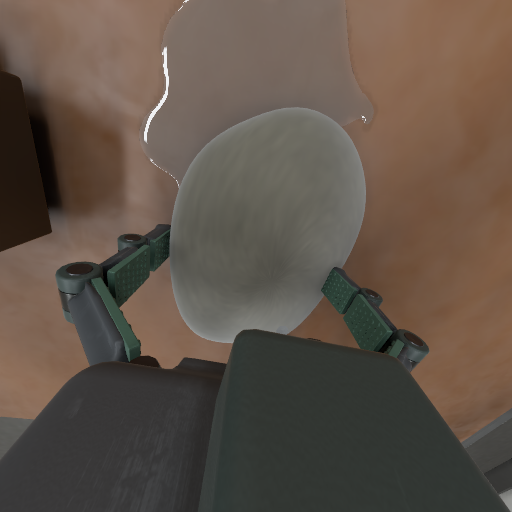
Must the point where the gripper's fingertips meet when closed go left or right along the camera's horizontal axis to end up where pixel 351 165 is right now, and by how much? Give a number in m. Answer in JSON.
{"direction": "right", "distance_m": 0.064}

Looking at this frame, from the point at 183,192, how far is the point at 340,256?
13.0cm

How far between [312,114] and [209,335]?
0.189 metres

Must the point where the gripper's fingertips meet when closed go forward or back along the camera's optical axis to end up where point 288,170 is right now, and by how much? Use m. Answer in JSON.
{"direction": "back", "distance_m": 0.062}

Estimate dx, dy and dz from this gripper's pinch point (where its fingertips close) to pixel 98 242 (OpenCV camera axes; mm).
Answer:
(-145, -15, 9)

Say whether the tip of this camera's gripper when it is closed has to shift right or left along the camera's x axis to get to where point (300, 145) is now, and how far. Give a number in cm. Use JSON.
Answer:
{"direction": "right", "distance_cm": 2.5}

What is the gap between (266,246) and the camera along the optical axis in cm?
12.8

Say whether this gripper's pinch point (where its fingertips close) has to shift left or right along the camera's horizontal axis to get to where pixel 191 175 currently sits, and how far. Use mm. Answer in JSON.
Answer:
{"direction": "left", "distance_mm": 38}

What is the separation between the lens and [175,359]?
0.255m

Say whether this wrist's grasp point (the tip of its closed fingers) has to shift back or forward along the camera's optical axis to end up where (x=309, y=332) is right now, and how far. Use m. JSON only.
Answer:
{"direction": "forward", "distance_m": 0.068}

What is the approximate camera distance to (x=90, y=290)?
0.080 metres

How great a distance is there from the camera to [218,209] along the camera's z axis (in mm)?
120

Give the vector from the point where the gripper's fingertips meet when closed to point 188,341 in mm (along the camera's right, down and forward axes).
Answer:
(-82, 103, 69)

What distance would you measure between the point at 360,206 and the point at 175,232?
5.43 inches

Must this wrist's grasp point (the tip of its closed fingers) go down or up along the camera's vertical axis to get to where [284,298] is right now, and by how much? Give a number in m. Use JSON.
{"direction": "down", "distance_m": 0.032}

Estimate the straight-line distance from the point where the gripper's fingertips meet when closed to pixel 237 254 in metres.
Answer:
0.043

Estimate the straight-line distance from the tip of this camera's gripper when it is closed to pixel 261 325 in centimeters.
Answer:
6.1

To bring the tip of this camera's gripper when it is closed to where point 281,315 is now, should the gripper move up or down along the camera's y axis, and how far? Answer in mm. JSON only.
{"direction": "down", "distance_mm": 50}

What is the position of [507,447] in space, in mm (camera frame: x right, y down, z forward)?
(3063, 2332, 2389)

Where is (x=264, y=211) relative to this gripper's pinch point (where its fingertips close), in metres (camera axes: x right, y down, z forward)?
(0.006, -0.029, -0.055)
